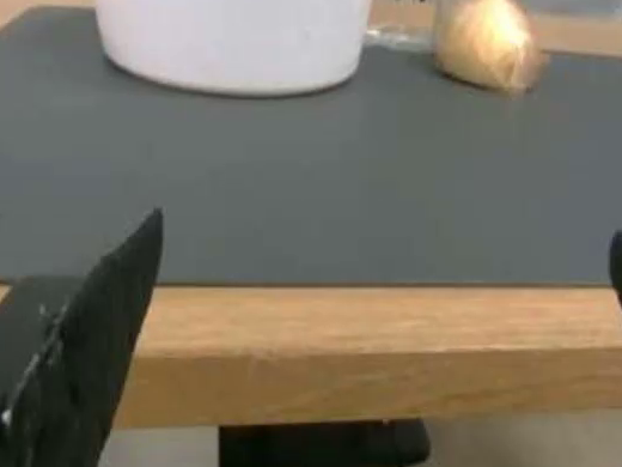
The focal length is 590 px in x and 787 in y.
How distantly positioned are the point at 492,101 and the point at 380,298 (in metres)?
0.260

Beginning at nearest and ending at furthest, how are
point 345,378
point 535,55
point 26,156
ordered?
point 345,378 → point 26,156 → point 535,55

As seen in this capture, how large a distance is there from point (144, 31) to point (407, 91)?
0.643ft

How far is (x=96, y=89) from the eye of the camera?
1.269 feet

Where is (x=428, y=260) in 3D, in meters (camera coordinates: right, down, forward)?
(0.053, 0.009, 0.258)

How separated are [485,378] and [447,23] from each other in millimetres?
303

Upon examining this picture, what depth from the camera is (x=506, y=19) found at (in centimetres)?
45.4

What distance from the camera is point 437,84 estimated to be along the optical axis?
47.1 cm

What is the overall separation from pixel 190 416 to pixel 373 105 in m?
0.257

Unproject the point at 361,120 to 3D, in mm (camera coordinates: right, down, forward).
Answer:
(34, -56, 386)

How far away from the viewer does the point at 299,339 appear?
0.681ft

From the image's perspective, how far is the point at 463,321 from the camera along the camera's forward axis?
8.92 inches

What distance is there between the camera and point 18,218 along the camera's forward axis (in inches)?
9.98

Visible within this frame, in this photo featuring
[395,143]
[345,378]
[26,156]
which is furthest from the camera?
[395,143]

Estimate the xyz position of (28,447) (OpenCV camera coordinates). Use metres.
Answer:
(-0.039, 0.022, 0.082)

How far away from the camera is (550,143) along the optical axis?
1.271 feet

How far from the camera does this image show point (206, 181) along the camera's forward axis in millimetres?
295

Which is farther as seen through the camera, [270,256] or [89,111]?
[89,111]

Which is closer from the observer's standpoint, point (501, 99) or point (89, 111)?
point (89, 111)

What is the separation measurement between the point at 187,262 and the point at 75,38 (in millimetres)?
301

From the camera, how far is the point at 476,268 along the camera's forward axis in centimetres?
25.6

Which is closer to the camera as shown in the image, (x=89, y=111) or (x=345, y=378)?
(x=345, y=378)

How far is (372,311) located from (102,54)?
31.6 centimetres
